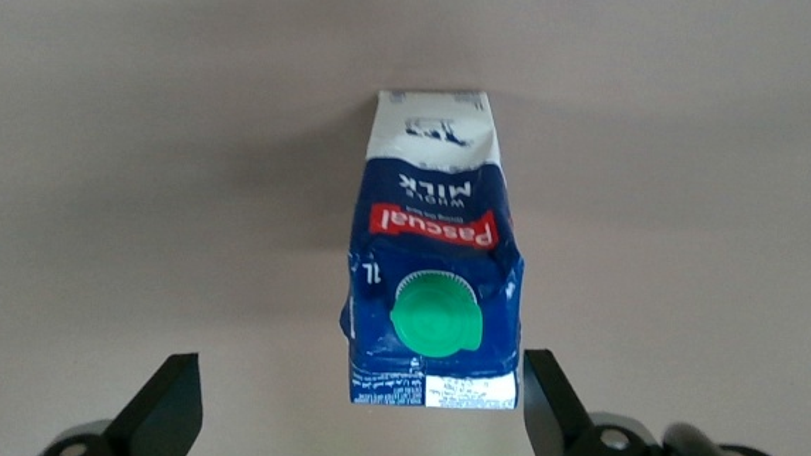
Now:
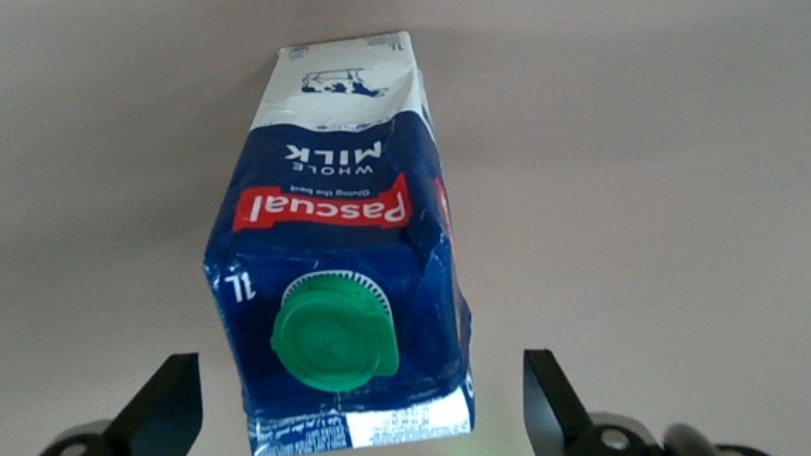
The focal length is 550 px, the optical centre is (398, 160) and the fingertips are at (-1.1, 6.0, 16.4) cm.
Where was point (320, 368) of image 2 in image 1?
[422, 338]
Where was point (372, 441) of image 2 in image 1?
[441, 403]
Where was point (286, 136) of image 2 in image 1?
[398, 168]
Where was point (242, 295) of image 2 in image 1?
[372, 279]
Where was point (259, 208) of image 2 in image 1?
[387, 219]
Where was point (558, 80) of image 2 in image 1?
[606, 151]
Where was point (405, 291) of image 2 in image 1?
[489, 294]
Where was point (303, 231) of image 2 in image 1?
[419, 241]
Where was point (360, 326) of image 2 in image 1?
[457, 312]
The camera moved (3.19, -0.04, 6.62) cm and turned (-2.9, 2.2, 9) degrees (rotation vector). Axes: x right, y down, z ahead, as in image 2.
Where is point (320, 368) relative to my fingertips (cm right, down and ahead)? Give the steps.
Match in image 1: (422, 338)
Lens distortion: small
Without the rotation = (422, 338) rotated by (2.9, -2.2, -9) degrees = (426, 303)
Shift in x = 426 - 320 = 106 px
Pixels from centre = 426 - 398 = 28 px
Depth = (focal length * move right - pixels from centre * move ahead) / shift = (550 * 3.19 - 28 * 6.62) / 106 = (1754.5 - 185.36) / 106 = 1569.14 / 106 = 14.8 cm
Right of the camera = (x - centre x) * depth / focal length = (320 - 398) * 14.8 / 550 = -2.1 cm
Down from the camera = (y - centre y) * depth / focal length = (368 - 160) * 14.8 / 550 = 5.6 cm
From the fingertips = (right, down, depth) - fingertips = (-2.1, 5.6, 14.8) - (-1.1, 6.0, 16.4) = (-1.0, -0.4, -1.6) cm
Between the fingers? yes
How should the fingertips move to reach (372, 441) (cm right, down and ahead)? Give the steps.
Match in image 1: (441, 403)
Lens distortion: small
Without the rotation = (441, 403) rotated by (2.9, -2.2, -9) degrees = (454, 362)
Shift in x = 454 - 372 = 82 px
Pixels from centre = 454 - 398 = 56 px
Depth = (focal length * move right - pixels from centre * move ahead) / shift = (550 * 3.19 - 56 * 6.62) / 82 = (1754.5 - 370.72) / 82 = 1383.78 / 82 = 16.9 cm
Right of the camera = (x - centre x) * depth / focal length = (372 - 398) * 16.9 / 550 = -0.8 cm
Down from the camera = (y - centre y) * depth / focal length = (441 - 160) * 16.9 / 550 = 8.6 cm
From the fingertips = (right, down, depth) - fingertips = (-0.8, 8.6, 16.9) - (-1.1, 6.0, 16.4) = (0.3, 2.6, 0.5) cm
Between the fingers? no
